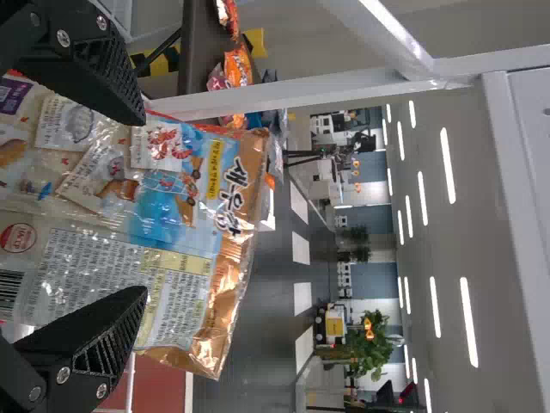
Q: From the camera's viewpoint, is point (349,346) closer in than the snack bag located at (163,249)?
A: no
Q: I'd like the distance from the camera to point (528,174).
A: Roughly 0.199 metres.
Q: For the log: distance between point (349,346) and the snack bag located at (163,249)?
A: Estimated: 7.333 metres.
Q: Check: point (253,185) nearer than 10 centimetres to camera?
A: no
